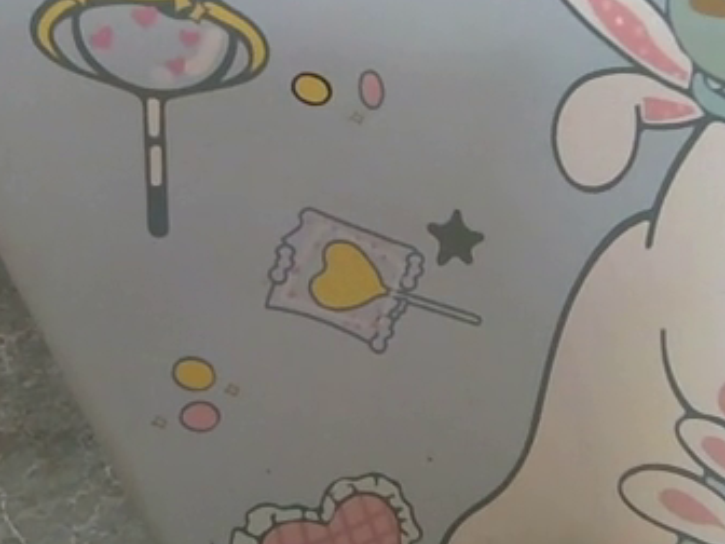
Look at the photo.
The depth of the surface at 503,44 is 10.1 centimetres.
Measured from the camera, the surface at 91,454 is 15.0 centimetres away.
The camera is separated from the surface at 251,316 by 9.8 centimetres.
The surface at 503,44 and the surface at 91,454 sit about 10.1 centimetres from each other.
The distance between the lens and the surface at 372,275 is 10.0 centimetres.
Looking through the camera, the surface at 309,3 is about 9.6 centimetres away.
In the real scene, the surface at 372,275 and the surface at 357,175 are separated by 1.2 centimetres, point to point.
